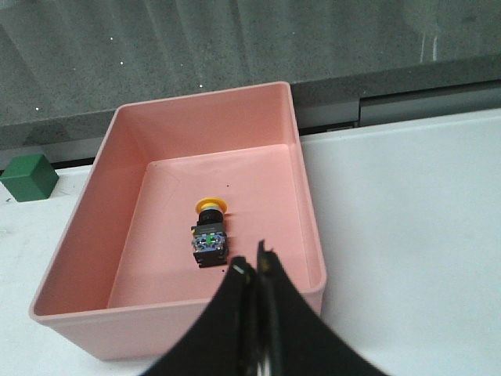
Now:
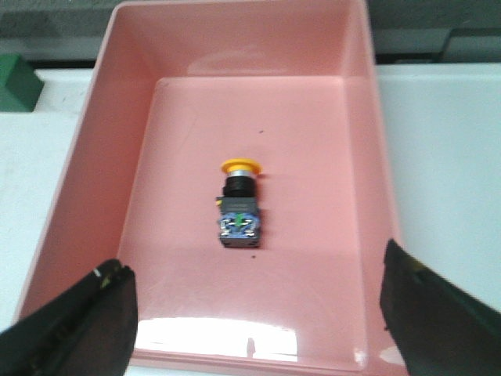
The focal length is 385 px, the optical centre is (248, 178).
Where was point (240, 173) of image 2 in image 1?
[210, 208]
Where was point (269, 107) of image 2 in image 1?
[233, 170]
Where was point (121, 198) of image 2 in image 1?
[116, 241]
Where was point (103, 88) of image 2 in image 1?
[104, 157]
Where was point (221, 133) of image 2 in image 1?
[196, 191]
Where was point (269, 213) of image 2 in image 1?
[234, 239]
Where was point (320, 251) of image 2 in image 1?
hidden
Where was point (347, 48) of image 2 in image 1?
[284, 120]
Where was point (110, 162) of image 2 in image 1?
[108, 210]
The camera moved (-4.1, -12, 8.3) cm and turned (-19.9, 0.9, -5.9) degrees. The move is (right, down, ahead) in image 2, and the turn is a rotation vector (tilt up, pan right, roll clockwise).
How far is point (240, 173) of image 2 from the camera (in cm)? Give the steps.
In image 1: (210, 208)
Lens distortion: small
Without the rotation = (210, 208) rotated by (19.9, -0.9, 5.9) degrees = (206, 67)
Parallax in y = 67 - 173 = -106 px
Pixels from centre = 67 - 178 = -111 px
Depth = (focal length * move down - pixels from centre * move ahead) / parallax = (385 * (-12) - (-111) * 8.3) / (-106) = (-4620 - (-921.3)) / (-106) = -3698.7 / (-106) = 34.9 cm
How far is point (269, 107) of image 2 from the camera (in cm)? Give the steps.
In image 1: (233, 170)
Lens distortion: small
Without the rotation = (233, 170) rotated by (19.9, -0.9, 5.9) degrees = (234, 28)
Parallax in y = 28 - 107 = -79 px
Pixels from centre = 28 - 178 = -150 px
Depth = (focal length * move down - pixels from centre * move ahead) / parallax = (385 * (-12) - (-150) * 8.3) / (-79) = (-4620 - (-1245)) / (-79) = -3375 / (-79) = 42.7 cm
